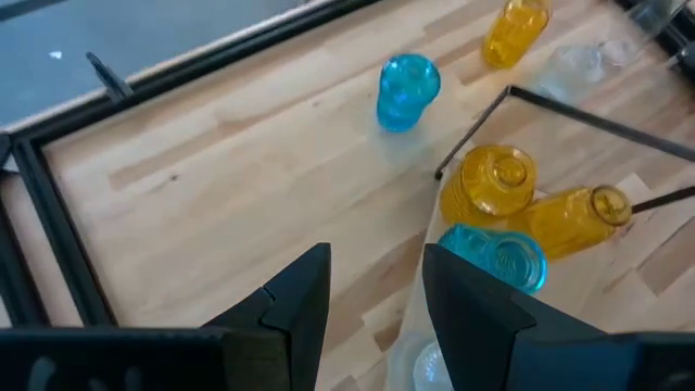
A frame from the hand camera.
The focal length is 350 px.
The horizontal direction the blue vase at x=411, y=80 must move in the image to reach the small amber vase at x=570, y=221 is right.
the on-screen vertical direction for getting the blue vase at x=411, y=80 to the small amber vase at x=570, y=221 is down
